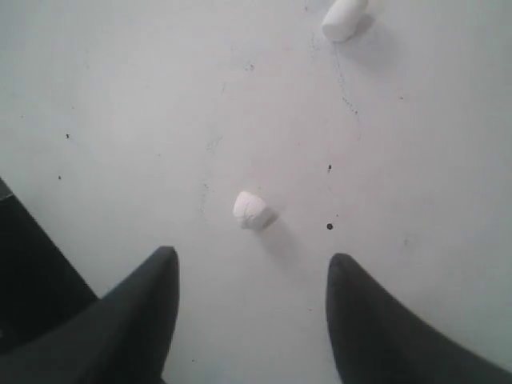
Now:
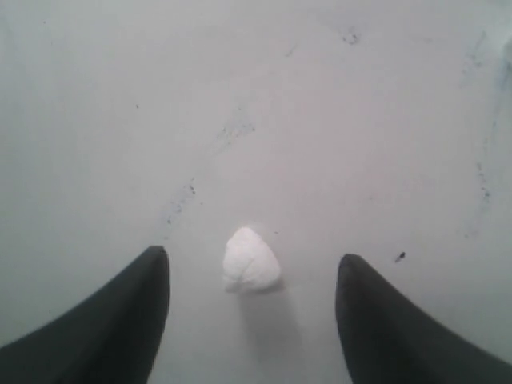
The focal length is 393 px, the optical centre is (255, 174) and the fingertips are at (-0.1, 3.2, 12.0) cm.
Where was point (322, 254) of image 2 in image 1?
[286, 185]
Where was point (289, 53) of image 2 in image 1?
[222, 90]
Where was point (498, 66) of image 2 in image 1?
[327, 44]
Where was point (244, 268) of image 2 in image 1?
[245, 209]
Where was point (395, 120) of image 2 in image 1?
[291, 97]
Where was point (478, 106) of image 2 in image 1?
[328, 69]
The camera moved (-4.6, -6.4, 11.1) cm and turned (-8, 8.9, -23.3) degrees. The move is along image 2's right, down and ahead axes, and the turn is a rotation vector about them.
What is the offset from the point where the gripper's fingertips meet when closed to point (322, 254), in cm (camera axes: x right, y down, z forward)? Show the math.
In image 1: (286, 185)
Lens distortion: small
Corrected for the turn = (286, 185) rotated by (8, -8.9, 23.3) degrees = (231, 130)
Disparity in y = 130 − 254 = -124 px
Pixels from centre = 130 − 174 = -44 px
Depth = (focal length × move down − pixels from centre × move ahead) ÷ disparity = (393 × (-6.4) − (-44) × 11.1) ÷ (-124) = (-2515.2 − (-488.4)) ÷ (-124) = -2026.8 ÷ (-124) = 16.3 cm
Right of the camera = (x − centre x) × depth ÷ focal length = (322 − 255) × 16.3 ÷ 393 = 2.8 cm
Down from the camera = (y − centre y) × depth ÷ focal length = (254 − 174) × 16.3 ÷ 393 = 3.3 cm
From the fingertips = (right, down, depth) − fingertips = (2.8, 3.3, 16.3) − (-0.1, 3.2, 12.0) = (2.9, 0.1, 4.3) cm
Is that point where the fingertips would close? no
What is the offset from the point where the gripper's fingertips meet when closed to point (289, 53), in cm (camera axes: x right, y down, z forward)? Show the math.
In image 1: (222, 90)
Lens distortion: small
Corrected for the turn = (222, 90) rotated by (8, -8.9, 23.3) degrees = (208, 10)
Disparity in x = 208 − 289 = -81 px
Pixels from centre = 208 − 255 = -47 px
Depth = (focal length × move right − pixels from centre × move ahead) ÷ disparity = (393 × (-4.6) − (-47) × 11.1) ÷ (-81) = (-1807.8 − (-521.7)) ÷ (-81) = -1286.1 ÷ (-81) = 15.9 cm
Right of the camera = (x − centre x) × depth ÷ focal length = (289 − 255) × 15.9 ÷ 393 = 1.4 cm
Down from the camera = (y − centre y) × depth ÷ focal length = (53 − 174) × 15.9 ÷ 393 = -4.9 cm
From the fingertips = (right, down, depth) − fingertips = (1.4, -4.9, 15.9) − (-0.1, 3.2, 12.0) = (1.5, -8.1, 3.9) cm
Is that point where the fingertips would close? no
